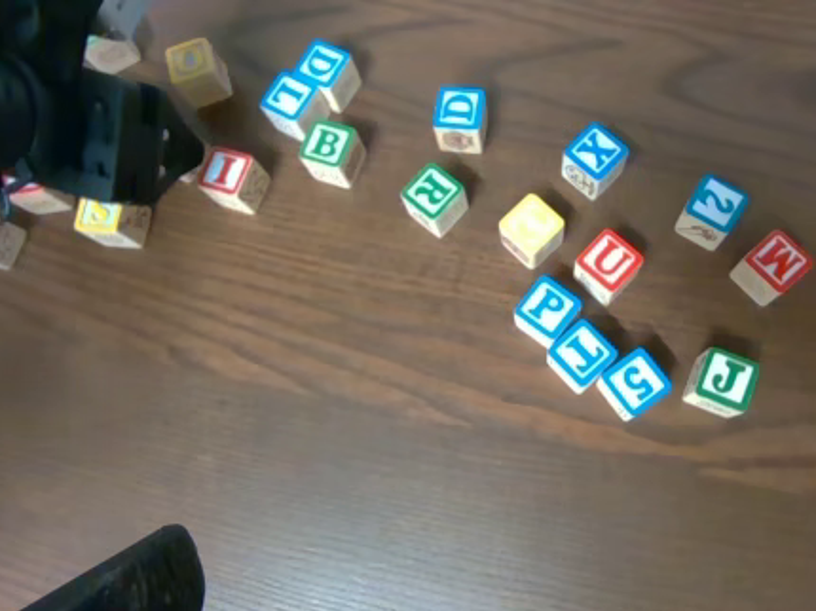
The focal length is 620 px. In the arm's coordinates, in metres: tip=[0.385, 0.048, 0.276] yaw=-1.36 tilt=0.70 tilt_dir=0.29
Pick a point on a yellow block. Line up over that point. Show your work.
Yellow block: at (532, 224)
Spot straight below the gripper: (525, 524)
Error right in the picture ≈ 0.005 m
Error up in the picture ≈ 0.176 m
Picture right, in the arm's axes = (cos(yaw), sin(yaw)) = (cos(-1.36), sin(-1.36)) = (0.209, -0.978)
Picture up, in the arm's axes = (-sin(yaw), cos(yaw)) = (0.978, 0.209)
Move = error right × picture right + error up × picture up = 0.005 × (0.209, -0.978) + 0.176 × (0.978, 0.209) = (0.173, 0.032) m
Goal = tip + move = (0.385, 0.048) + (0.173, 0.032) = (0.558, 0.080) m
Length of the move = √(0.173² + 0.032²) = 0.176 m
Lined up already (within 0.02 m)? 0.176 ≥ 0.02, so no
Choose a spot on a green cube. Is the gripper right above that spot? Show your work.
Green cube: at (722, 382)
Spot straight below the gripper: (525, 524)
Error right in the picture ≈ 0.112 m
Error up in the picture ≈ 0.078 m
Picture right, in the arm's axes = (cos(yaw), sin(yaw)) = (cos(-1.36), sin(-1.36)) = (0.209, -0.978)
Picture up, in the arm's axes = (-sin(yaw), cos(yaw)) = (0.978, 0.209)
Move = error right × picture right + error up × picture up = 0.112 × (0.209, -0.978) + 0.078 × (0.978, 0.209) = (0.100, -0.093) m
Goal = tip + move = (0.385, 0.048) + (0.100, -0.093) = (0.485, -0.045) m
Length of the move = √(0.100² + (-0.093)²) = 0.137 m
Lined up (within 0.02 m)? 0.137 ≥ 0.02, so no
